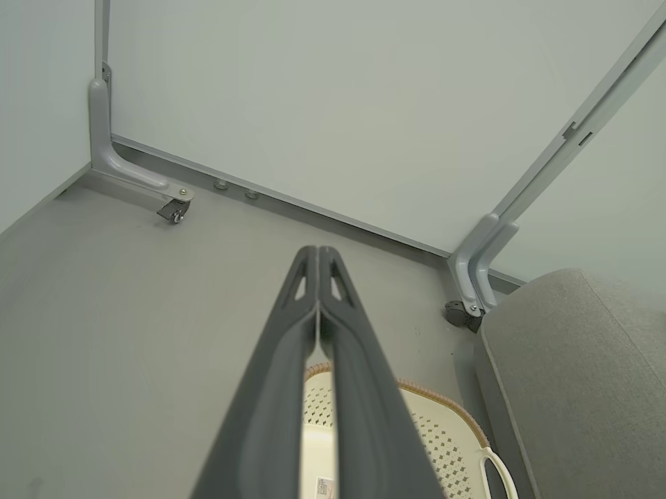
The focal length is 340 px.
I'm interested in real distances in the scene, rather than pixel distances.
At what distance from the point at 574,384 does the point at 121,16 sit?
3.422ft

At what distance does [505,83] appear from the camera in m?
0.726

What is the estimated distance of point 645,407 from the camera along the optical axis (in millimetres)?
429

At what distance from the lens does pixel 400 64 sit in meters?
0.707

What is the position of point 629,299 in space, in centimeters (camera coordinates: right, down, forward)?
(47.8, 8.0, 56.0)

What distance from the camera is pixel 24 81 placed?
44.4cm

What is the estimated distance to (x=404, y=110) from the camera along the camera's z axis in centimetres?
76.2

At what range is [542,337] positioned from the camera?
1.934 feet

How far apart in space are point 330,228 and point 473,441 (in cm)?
66.5

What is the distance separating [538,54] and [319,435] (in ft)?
2.689

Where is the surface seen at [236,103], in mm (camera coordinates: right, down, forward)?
(-214, -327, 756)

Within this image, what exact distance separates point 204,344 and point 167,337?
6.6cm

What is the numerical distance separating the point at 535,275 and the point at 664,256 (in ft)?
1.129

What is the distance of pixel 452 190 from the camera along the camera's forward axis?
877mm

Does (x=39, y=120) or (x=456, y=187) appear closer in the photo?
(x=39, y=120)

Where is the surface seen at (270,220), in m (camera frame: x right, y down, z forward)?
(-0.171, -0.079, 0.932)

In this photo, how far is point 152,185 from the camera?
0.733 metres

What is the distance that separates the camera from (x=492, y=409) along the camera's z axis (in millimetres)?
641

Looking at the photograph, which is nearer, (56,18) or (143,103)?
(56,18)

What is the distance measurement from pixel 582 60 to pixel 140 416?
102.5 cm

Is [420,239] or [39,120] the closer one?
[39,120]

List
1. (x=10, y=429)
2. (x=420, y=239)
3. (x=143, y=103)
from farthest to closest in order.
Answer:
(x=420, y=239) → (x=143, y=103) → (x=10, y=429)

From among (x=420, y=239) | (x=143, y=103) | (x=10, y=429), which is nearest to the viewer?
(x=10, y=429)
